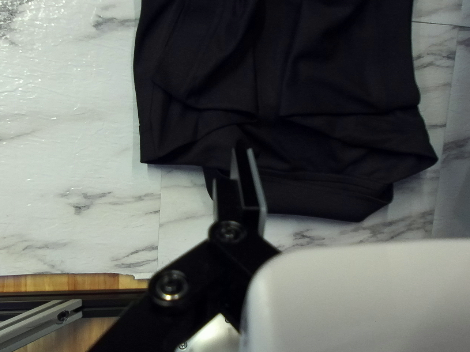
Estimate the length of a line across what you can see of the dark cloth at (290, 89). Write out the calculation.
Physical size ≈ 27.7 cm
Opposite edges: (135, 89), (418, 89)
Apparent size = 418 - 135 = 283 px
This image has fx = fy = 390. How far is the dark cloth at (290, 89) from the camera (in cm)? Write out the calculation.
Depth = focal length * physical size / apparent size = 390 * 27.7 / 283 = 38.2 cm
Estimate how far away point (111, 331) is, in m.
0.09
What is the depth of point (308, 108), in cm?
37.1
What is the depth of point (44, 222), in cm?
37.4
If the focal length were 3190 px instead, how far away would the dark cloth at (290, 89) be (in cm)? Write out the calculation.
Depth = focal length * physical size / apparent size = 3190 * 27.7 / 283 = 312.2 cm
